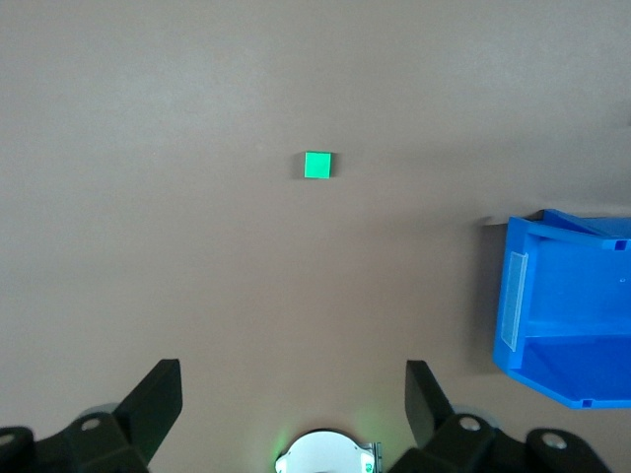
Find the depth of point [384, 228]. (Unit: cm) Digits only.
60.5

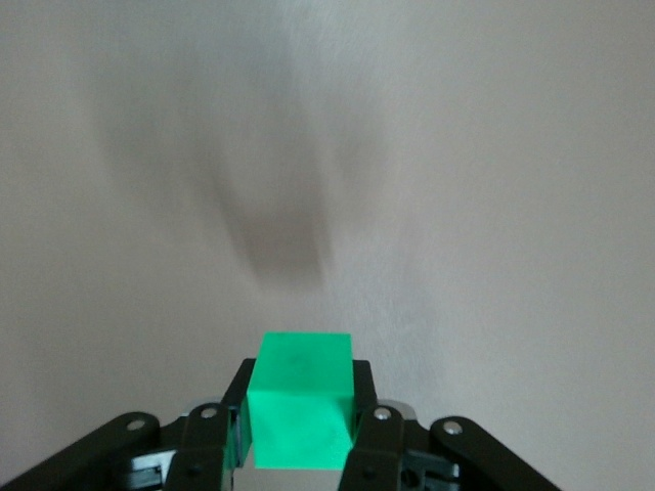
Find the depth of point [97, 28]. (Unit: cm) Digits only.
19.7

